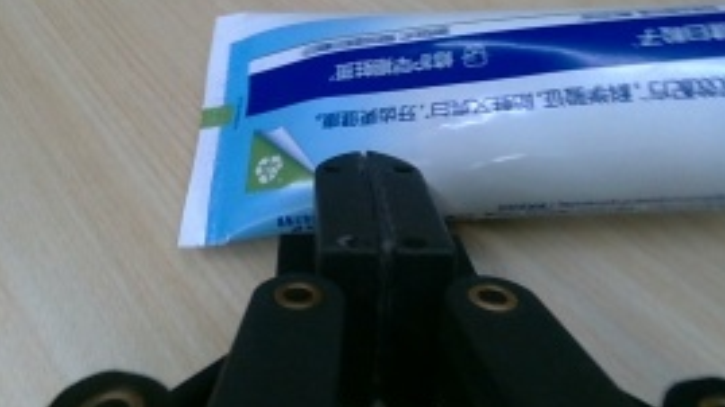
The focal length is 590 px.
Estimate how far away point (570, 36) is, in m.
0.112
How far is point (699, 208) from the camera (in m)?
0.117
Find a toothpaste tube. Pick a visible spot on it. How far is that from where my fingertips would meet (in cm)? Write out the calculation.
Where the fingertips would meet: at (349, 190), depth ~ 11.2 cm
Toothpaste tube: at (696, 109), depth ~ 10.3 cm
Forward = object depth - fingertip depth = 10.3 - 11.2 = -0.9 cm
Right of the fingertips ~ 6.1 cm
Down from the fingertips ~ -1.5 cm
Total distance = sqrt(forward**2 + right**2 + down**2) = sqrt((-0.9)**2 + 6.1**2 + (-1.5)**2) = 6.3 cm
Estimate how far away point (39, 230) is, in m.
0.128
